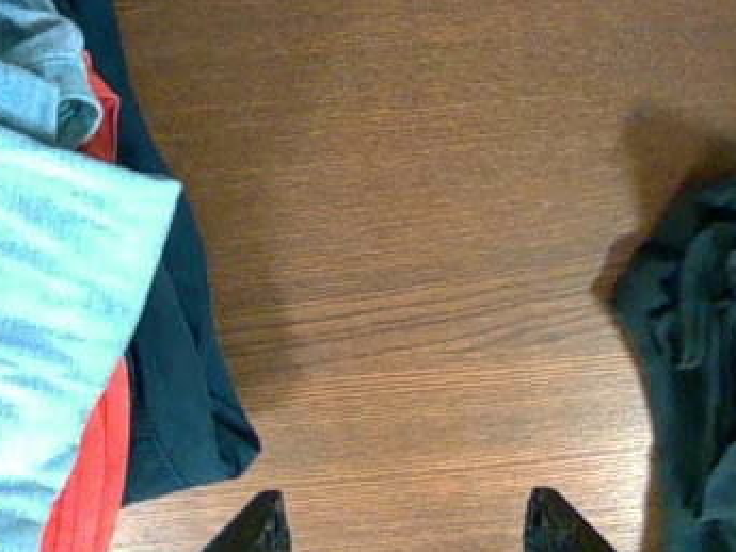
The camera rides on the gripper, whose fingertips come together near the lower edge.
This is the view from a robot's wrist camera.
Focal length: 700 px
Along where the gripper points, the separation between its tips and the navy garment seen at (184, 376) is 17.1cm.
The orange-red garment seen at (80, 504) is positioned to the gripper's left.
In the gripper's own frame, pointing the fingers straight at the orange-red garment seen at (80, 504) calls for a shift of 13.0cm to the left and 12.4cm down.
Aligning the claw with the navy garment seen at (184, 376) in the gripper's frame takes 9.5cm to the left and 9.1cm down.
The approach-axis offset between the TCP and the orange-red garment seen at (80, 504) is 13.2cm.
